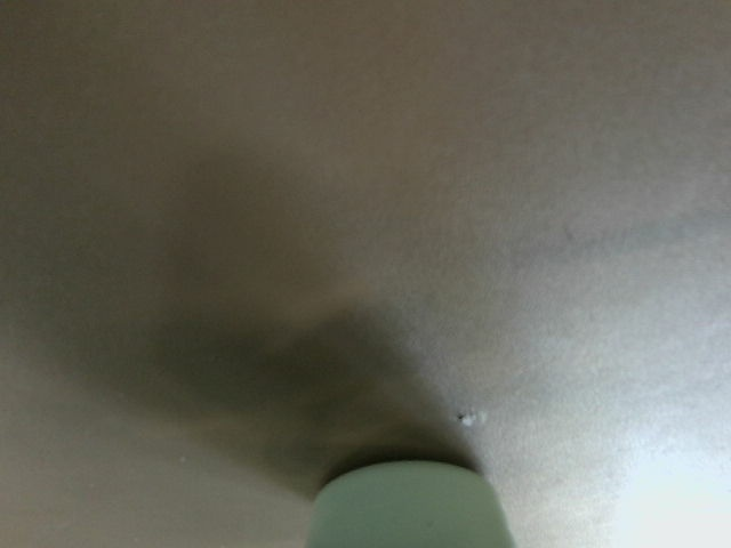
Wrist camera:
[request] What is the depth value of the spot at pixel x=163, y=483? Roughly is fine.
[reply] 16 centimeters.
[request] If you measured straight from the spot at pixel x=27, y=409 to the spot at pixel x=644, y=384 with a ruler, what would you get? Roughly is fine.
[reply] 15 centimeters.
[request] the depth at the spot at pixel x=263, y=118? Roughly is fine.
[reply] 8 centimeters.
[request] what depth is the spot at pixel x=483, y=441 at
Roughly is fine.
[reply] 14 centimeters.
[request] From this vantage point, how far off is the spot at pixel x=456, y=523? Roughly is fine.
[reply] 13 centimeters.
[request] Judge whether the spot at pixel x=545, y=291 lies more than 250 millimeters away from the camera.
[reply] No.
